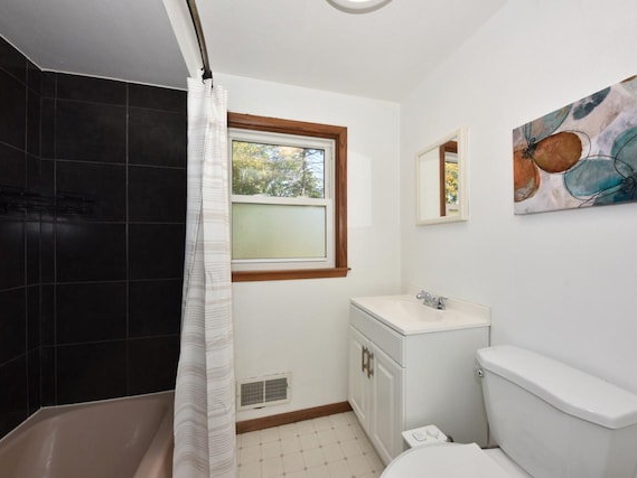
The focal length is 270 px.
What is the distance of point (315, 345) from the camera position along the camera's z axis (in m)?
1.85

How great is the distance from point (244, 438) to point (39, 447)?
38.9 inches

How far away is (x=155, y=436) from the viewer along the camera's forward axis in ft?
4.48

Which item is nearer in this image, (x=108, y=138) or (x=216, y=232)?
(x=216, y=232)

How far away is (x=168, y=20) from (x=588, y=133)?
63.6 inches

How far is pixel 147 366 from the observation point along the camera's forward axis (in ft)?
5.18

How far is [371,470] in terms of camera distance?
4.65 ft

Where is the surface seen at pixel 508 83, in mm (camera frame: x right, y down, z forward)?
(847, -691, 1186)

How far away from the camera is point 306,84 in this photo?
5.91 feet

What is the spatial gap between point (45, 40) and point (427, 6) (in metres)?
1.73

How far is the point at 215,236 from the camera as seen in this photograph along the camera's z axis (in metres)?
1.23

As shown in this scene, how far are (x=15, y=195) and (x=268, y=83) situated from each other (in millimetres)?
1460

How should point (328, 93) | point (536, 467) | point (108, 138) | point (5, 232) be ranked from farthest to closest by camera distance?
point (328, 93) → point (108, 138) → point (5, 232) → point (536, 467)

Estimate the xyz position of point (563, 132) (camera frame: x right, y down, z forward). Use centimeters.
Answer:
(88, -38, 96)

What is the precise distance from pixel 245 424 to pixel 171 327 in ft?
2.57

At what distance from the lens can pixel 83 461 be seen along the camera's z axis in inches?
53.0

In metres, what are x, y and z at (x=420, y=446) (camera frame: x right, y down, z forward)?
(0.38, 0.76, 0.98)

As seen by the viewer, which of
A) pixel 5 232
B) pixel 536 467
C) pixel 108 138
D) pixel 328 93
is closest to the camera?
pixel 536 467

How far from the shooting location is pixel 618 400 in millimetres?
755

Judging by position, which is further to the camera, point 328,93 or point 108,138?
point 328,93

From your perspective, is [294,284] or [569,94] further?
[294,284]

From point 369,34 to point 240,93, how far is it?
856 millimetres

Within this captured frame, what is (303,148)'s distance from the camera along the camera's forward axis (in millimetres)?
1942
